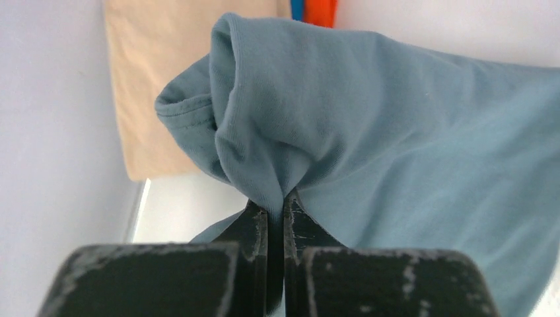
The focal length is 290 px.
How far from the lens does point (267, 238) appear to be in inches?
3.30

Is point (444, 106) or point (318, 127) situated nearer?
point (318, 127)

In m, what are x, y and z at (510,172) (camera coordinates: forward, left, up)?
(0.203, -0.165, -0.010)

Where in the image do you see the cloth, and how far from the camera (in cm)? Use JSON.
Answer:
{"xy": [396, 126], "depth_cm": 18.2}

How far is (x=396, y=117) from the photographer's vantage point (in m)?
0.18

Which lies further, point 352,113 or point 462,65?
point 462,65

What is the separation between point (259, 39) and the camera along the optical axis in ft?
0.37

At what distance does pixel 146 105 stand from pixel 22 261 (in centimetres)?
26.6

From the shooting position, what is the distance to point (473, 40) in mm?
235

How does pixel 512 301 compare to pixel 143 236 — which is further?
pixel 143 236

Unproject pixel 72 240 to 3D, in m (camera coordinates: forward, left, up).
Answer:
(0.411, 0.305, -0.120)

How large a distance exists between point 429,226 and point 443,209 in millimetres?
16

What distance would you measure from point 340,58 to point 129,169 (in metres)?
0.31

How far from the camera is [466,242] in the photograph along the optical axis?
0.21 meters

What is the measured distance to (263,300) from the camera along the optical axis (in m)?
0.06

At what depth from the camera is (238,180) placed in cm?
10.9

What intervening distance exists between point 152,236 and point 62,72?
23.4cm

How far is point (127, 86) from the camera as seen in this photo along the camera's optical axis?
1.107 feet
